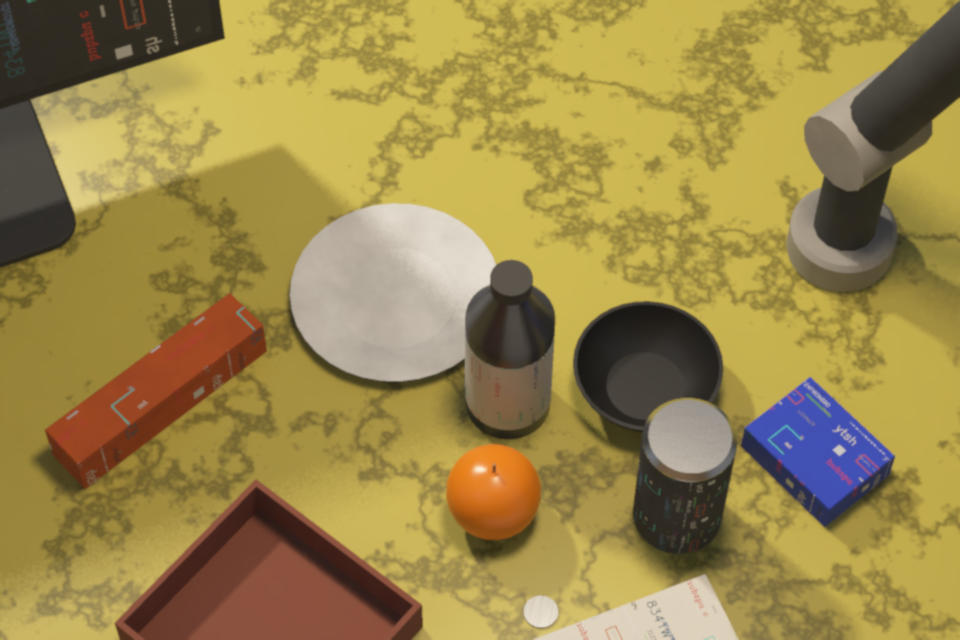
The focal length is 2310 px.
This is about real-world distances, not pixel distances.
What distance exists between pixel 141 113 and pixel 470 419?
1.299ft

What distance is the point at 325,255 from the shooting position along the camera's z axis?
1.811 meters

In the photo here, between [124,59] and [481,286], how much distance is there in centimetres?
33.0

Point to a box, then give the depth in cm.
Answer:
(156,390), 171.3 cm

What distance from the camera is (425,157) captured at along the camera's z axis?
1876mm

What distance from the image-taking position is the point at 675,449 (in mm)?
1595

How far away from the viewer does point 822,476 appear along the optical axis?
1.689 m

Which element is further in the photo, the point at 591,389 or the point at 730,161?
the point at 730,161

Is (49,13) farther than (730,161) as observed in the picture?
No

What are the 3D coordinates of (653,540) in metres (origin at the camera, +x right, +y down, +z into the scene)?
(0.126, 0.160, 1.678)

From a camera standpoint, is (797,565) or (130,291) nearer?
(797,565)

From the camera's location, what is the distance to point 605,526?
1700mm

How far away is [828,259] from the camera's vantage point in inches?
70.18

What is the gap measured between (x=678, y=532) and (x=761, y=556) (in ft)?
0.246

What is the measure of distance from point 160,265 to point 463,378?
26.0 cm

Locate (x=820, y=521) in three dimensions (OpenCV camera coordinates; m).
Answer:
(0.251, 0.148, 1.698)

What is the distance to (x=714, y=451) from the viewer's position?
1.594 metres

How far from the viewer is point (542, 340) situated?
163.8 cm
